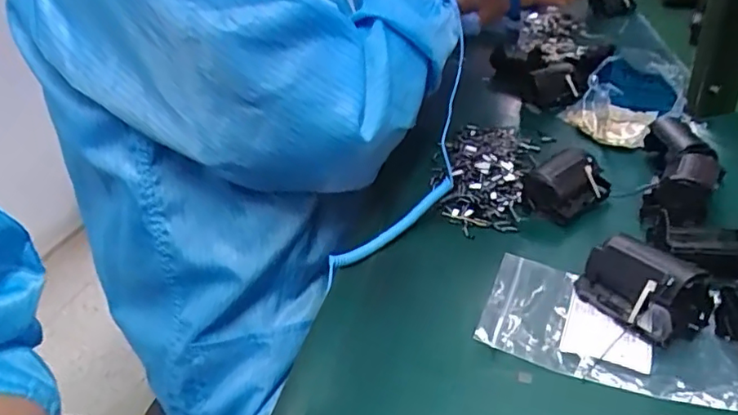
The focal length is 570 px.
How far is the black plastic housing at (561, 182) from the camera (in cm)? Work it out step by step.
Edges: (531, 208), (598, 164)
True size ≈ 6.9 cm
Size in the image = √((598 − 531)² + (208 − 164)²) = 80 px
Distance from the camera = focal length × true size ÷ size in the image = 570 × 6.9 ÷ 80 = 49.2 cm
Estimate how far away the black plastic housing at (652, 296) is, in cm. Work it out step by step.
Edges: (587, 258), (709, 320)
True size ≈ 8.7 cm
Size in the image = √((709 − 587)² + (320 − 258)²) = 137 px
Distance from the camera = focal length × true size ÷ size in the image = 570 × 8.7 ÷ 137 = 36.2 cm
